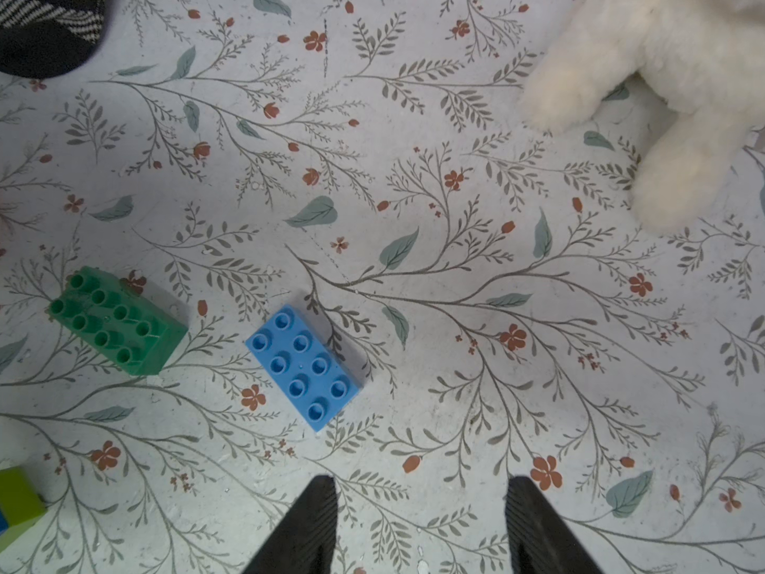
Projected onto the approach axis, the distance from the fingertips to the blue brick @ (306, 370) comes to 99 mm.
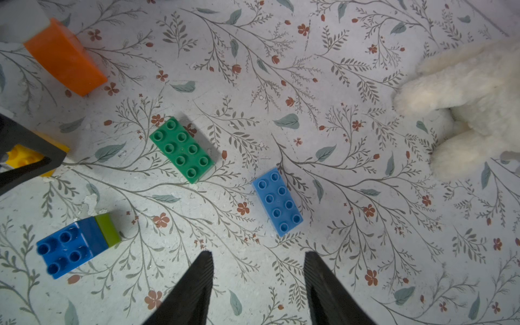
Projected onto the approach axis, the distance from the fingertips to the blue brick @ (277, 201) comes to 98 mm.
